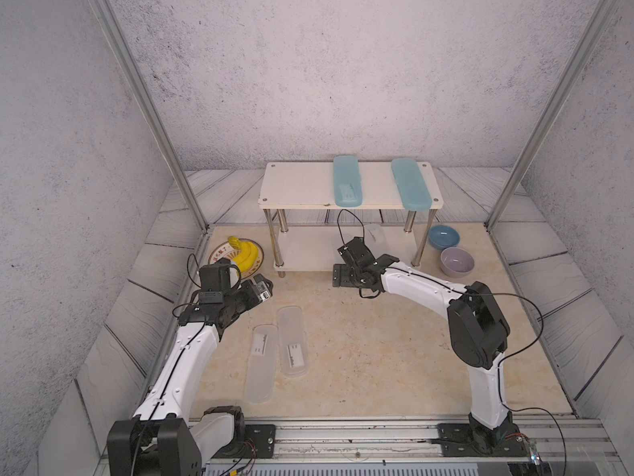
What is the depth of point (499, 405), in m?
0.61
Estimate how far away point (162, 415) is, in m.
0.41
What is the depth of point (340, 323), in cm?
95.7
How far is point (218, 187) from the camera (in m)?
1.14
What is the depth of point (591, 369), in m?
0.80
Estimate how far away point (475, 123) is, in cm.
95.7
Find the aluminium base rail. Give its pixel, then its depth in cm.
(564, 446), 72.0 cm
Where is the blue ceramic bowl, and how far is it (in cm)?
(441, 237), 116.9 cm
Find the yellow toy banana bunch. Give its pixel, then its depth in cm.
(245, 256), 106.5 cm
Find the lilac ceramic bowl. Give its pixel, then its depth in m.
(455, 262), 1.077 m
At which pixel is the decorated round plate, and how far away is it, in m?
(223, 250), 1.145 m
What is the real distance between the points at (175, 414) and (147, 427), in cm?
4.0
